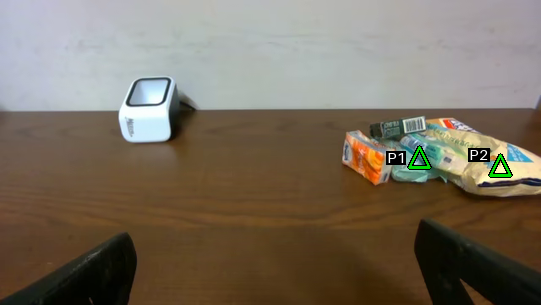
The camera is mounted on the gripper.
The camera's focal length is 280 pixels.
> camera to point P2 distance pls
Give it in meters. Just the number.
0.305
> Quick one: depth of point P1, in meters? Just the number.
0.364
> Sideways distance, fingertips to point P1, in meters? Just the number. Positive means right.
0.201
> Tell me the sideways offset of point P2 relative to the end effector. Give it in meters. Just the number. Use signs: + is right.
0.259
